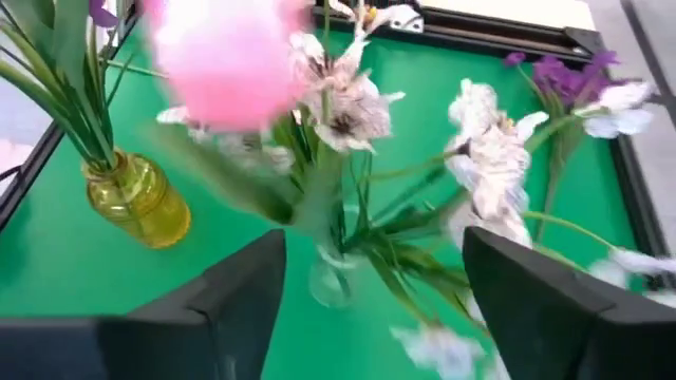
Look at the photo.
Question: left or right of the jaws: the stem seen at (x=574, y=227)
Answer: It's right for the stem seen at (x=574, y=227).

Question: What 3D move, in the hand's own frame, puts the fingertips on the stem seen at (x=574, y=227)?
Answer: Go 28.6 cm to the right, 14.0 cm down and 28.4 cm forward.

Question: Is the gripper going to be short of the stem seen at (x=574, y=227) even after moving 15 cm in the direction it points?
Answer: Yes

